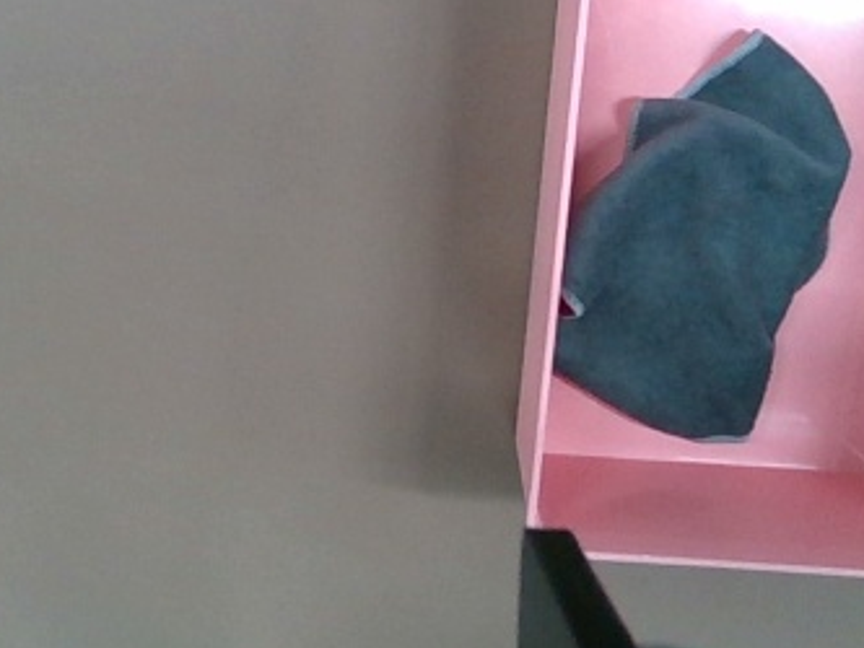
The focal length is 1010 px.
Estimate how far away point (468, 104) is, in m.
0.579
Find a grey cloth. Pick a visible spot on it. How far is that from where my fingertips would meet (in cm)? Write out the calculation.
Where the fingertips would meet: at (235, 551), depth ≈ 16.4 cm
Grey cloth: at (696, 244), depth ≈ 55.7 cm
Forward = object depth − fingertip depth = 55.7 − 16.4 = 39.3 cm
Right of the fingertips ≈ 23.0 cm
Down from the fingertips ≈ -2.7 cm
Distance = √(forward² + right² + down²) = √(39.3² + 23.0² + (-2.7)²) = 45.6 cm
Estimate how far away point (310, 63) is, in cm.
57.8
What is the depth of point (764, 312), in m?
0.569
